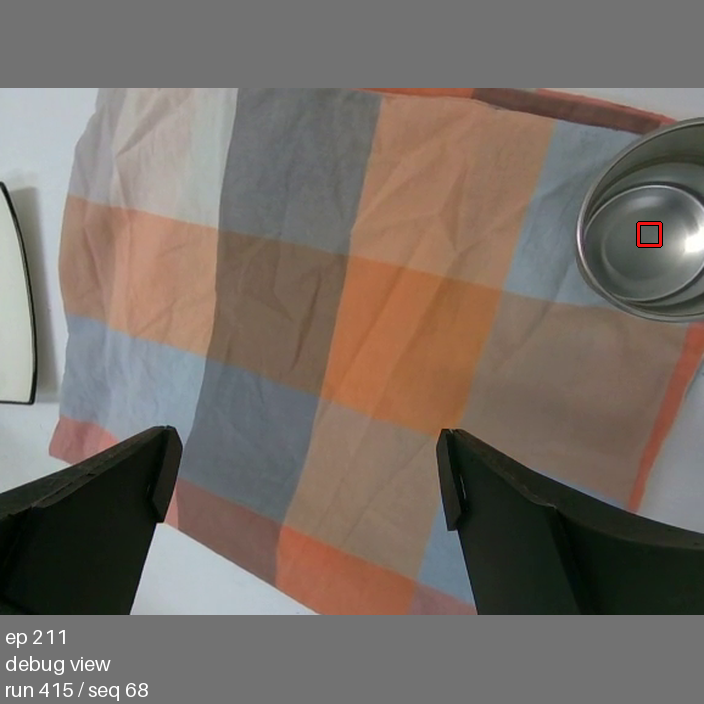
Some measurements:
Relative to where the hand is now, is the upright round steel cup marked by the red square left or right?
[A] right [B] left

[A]

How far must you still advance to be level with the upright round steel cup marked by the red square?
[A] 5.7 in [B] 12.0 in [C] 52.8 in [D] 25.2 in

[A]

